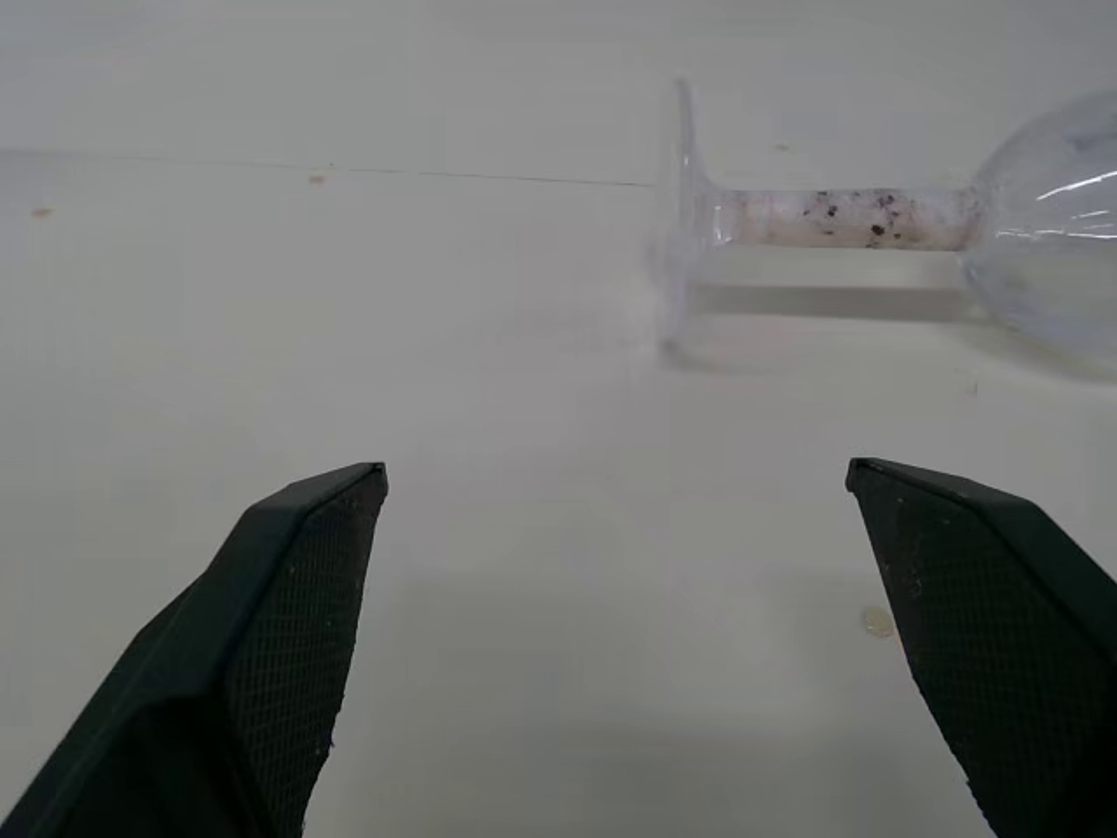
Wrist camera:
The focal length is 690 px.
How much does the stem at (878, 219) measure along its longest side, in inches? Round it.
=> Around 3 inches.
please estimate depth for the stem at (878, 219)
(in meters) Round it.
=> Around 0.19 meters.
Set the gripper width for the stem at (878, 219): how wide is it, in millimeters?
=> Around 16 millimeters.
